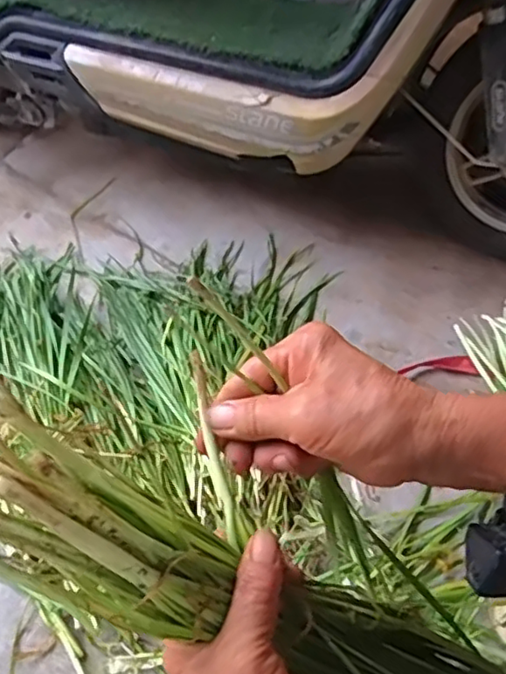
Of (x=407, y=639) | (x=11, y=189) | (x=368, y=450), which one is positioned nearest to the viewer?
(x=368, y=450)

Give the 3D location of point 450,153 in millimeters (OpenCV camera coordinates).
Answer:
(300, -276, 1021)

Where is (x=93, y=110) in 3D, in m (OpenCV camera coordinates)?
(-0.259, -0.362, 1.065)

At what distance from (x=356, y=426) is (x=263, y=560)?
0.084 meters

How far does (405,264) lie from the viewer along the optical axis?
108.8 centimetres

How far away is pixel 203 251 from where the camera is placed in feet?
3.633

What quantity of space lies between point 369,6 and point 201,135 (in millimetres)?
297

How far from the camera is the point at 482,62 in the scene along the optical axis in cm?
87.7

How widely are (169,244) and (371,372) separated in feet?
2.821

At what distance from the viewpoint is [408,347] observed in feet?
3.234

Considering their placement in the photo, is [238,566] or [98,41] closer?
[238,566]

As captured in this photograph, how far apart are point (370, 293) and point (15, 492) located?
2.830 feet

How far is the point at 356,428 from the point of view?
11.72 inches

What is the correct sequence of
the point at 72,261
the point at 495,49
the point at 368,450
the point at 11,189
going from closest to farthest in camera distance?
the point at 368,450, the point at 495,49, the point at 72,261, the point at 11,189

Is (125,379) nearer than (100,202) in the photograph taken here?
Yes

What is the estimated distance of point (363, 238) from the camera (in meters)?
1.130

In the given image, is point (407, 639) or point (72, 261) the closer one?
point (407, 639)

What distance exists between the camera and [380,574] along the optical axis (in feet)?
2.424

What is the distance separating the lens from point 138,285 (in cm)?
103.7

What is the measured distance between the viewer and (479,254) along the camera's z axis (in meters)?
1.083

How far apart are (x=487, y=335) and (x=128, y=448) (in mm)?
546

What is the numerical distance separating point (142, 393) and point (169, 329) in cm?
11.8

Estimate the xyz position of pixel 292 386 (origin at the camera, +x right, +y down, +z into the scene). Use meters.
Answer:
(0.020, 0.027, 0.332)
